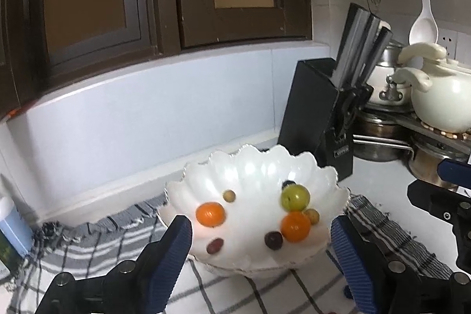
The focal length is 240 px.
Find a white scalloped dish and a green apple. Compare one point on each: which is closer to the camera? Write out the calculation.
White scalloped dish: pixel (254, 173), depth ≈ 46.6 cm
Green apple: pixel (295, 196), depth ≈ 37.6 cm
Depths: 37.6 < 46.6
Closer: green apple
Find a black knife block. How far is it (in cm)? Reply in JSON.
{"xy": [315, 107], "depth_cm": 40.5}
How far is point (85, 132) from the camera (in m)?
0.344
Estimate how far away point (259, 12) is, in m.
0.501
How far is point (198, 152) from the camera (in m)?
0.495
